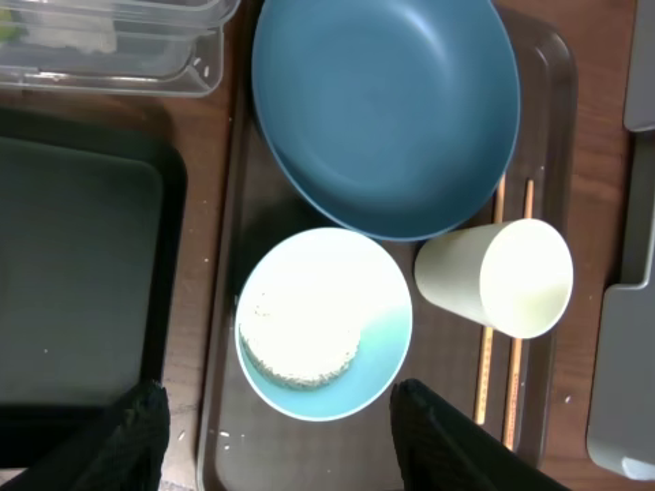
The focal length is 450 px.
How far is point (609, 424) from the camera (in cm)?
39.9
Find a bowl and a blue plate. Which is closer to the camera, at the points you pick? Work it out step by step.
Bowl: pixel (329, 263), depth ≈ 30.1 cm
Blue plate: pixel (386, 74), depth ≈ 33.4 cm
Comparison: 30.1 < 33.4
Closer to the camera: bowl
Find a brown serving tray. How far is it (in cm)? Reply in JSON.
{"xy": [268, 450], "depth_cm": 31.2}
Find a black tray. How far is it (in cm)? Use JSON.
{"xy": [10, 209], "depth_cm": 25.7}
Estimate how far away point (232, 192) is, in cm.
29.6
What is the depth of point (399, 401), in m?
0.086
